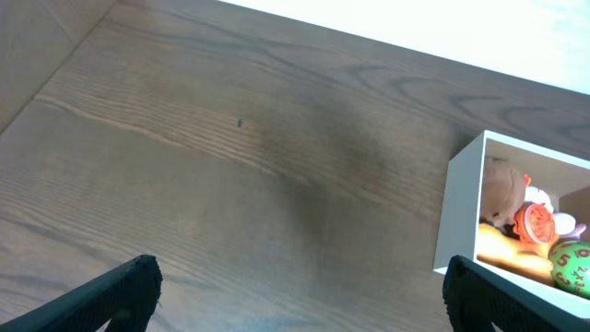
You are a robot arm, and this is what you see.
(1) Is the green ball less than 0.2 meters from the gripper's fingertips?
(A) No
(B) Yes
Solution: A
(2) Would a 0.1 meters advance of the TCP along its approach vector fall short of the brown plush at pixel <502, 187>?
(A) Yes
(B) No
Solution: A
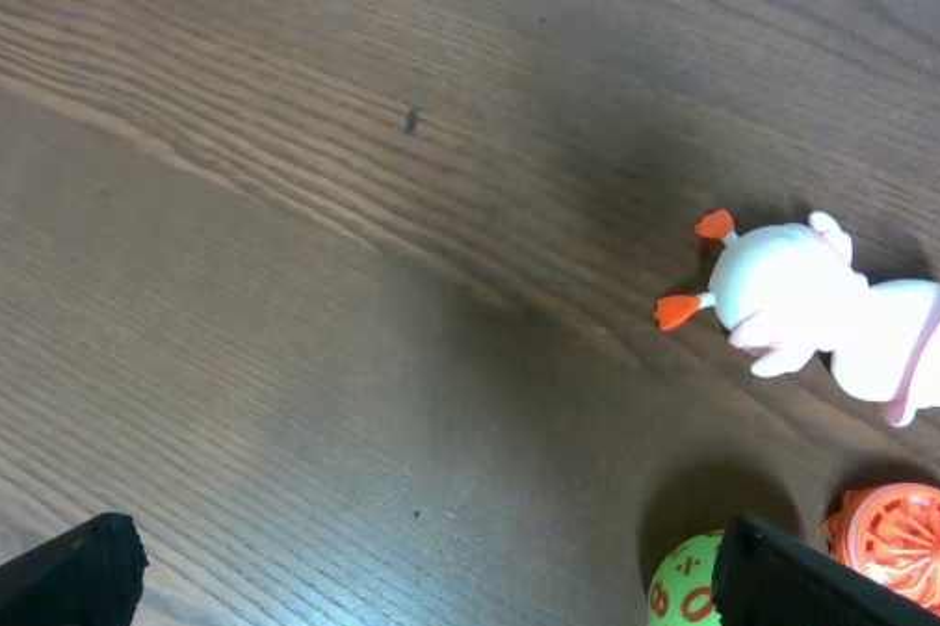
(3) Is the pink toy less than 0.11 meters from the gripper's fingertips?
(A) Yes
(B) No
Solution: B
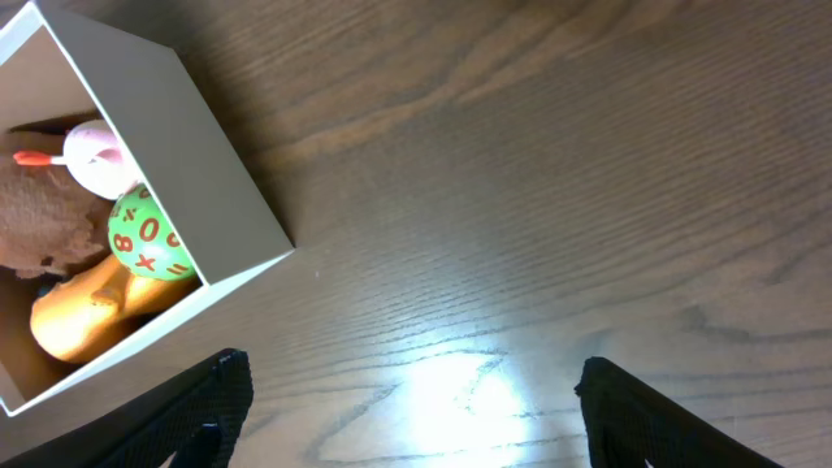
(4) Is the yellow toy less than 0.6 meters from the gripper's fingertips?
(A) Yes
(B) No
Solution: A
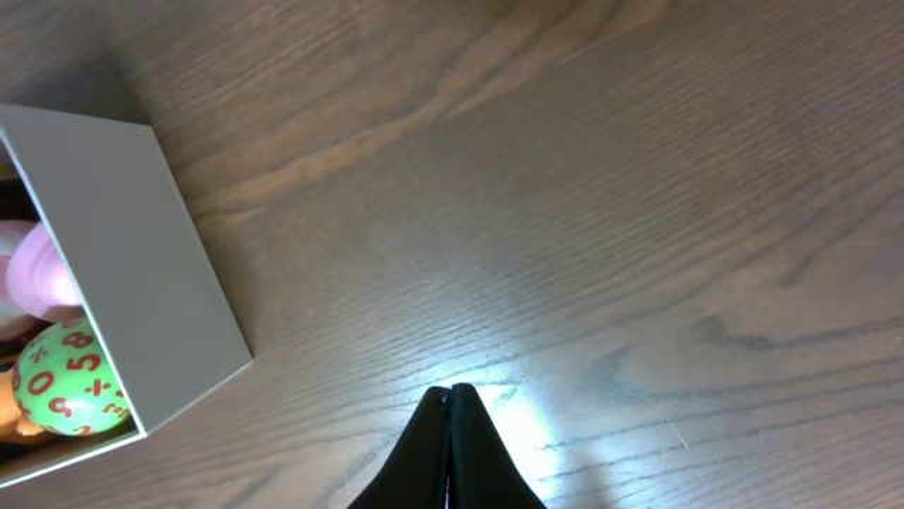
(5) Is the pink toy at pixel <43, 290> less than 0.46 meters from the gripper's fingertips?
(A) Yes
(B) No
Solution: A
